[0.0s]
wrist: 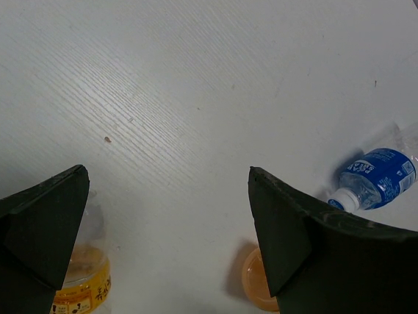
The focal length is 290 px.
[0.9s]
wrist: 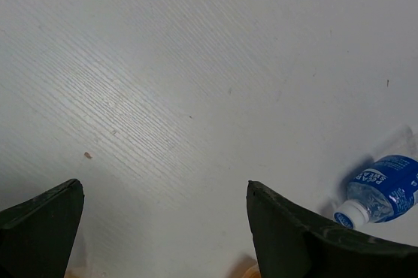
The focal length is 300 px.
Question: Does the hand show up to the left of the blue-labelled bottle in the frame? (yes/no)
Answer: Yes.

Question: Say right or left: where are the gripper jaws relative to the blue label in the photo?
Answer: left

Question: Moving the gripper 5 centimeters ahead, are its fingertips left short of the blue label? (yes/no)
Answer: Yes.

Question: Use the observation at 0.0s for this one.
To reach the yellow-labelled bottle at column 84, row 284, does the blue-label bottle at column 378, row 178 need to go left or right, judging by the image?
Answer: left

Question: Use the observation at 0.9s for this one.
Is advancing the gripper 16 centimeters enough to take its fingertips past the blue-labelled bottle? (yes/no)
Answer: Yes.

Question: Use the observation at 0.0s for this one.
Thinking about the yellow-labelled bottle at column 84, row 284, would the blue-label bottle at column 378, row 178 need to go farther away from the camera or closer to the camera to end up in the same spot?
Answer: closer

